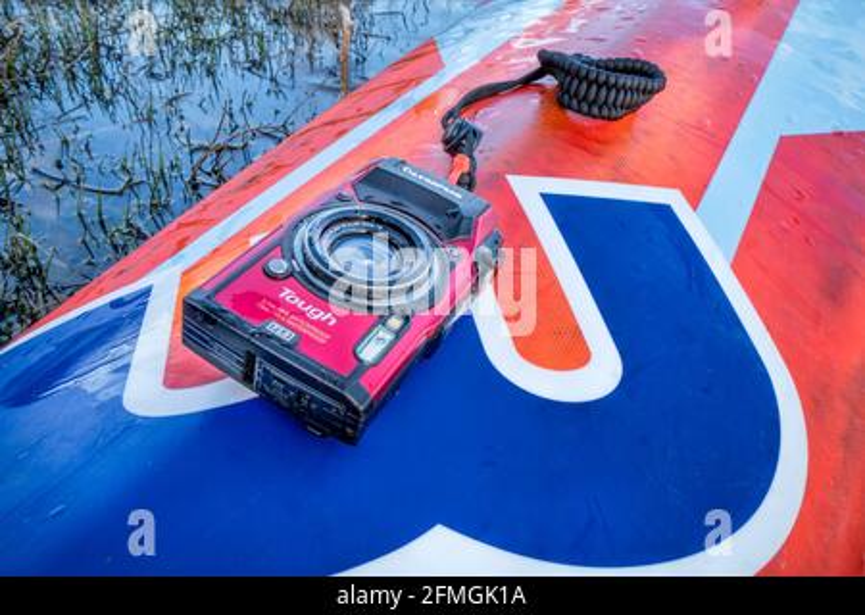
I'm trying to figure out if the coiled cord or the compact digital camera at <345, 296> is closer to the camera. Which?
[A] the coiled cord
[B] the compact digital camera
[B]
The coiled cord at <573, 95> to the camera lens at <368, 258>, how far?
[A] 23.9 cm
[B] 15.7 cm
[B]
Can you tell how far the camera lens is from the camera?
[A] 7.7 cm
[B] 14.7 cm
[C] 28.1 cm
[C]
